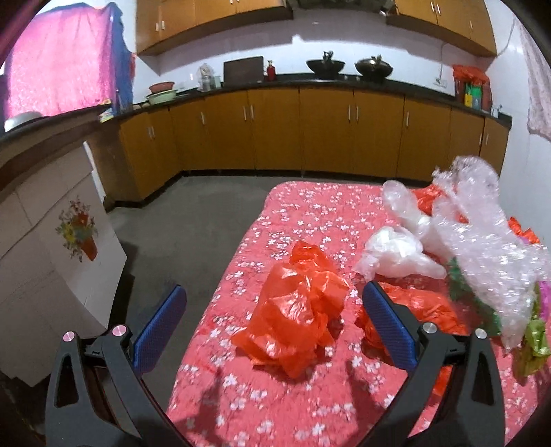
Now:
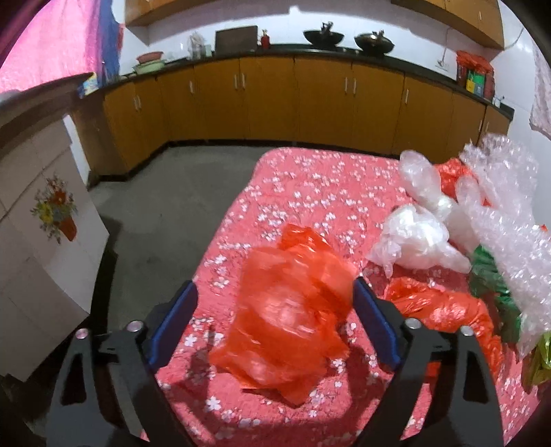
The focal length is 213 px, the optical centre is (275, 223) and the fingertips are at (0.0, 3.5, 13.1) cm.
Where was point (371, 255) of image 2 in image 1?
[356, 268]
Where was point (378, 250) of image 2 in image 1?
[361, 263]
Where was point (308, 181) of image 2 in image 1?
[309, 211]
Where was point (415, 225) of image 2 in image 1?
[390, 241]
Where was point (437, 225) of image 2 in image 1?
[411, 240]
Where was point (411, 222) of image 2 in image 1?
[386, 240]
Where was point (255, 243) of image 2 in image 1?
[266, 261]
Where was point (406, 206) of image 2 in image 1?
[383, 227]
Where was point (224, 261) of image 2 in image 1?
[241, 275]
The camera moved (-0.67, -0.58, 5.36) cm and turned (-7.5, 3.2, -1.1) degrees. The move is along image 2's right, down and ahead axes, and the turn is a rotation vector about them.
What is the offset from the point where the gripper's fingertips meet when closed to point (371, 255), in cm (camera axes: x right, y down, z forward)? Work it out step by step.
Same point in image 1: (356, 268)
Lens distortion: small
With the camera's turn undone = (356, 268) rotated by (7.5, -3.2, 1.1) degrees = (341, 240)
Shift in x = 341 - 371 = -30 px
Pixels from centre = 341 - 275 = 66 px
Depth = (focal length · move right - pixels from centre · move ahead) / shift = (213 · (-0.67) - 66 · 5.36) / (-30) = (-142.71 - 353.76) / (-30) = -496.47 / (-30) = 16.5 cm
Right of the camera ≈ 8.2 cm
Down from the camera ≈ 2.7 cm
From the fingertips = (right, down, depth) - fingertips = (8.2, 2.7, 16.5) - (0.0, 3.5, 13.1) = (8.2, -0.8, 3.4) cm
Between the fingers? no
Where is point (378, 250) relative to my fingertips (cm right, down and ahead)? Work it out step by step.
Same point in image 1: (361, 263)
Lens distortion: too large to triangulate
Depth ≈ 15.0 cm
Right of the camera ≈ 8.0 cm
Down from the camera ≈ 2.1 cm
From the fingertips = (right, down, depth) - fingertips = (8.0, 2.1, 15.0) - (0.0, 3.5, 13.1) = (8.0, -1.4, 1.9) cm
Between the fingers? no
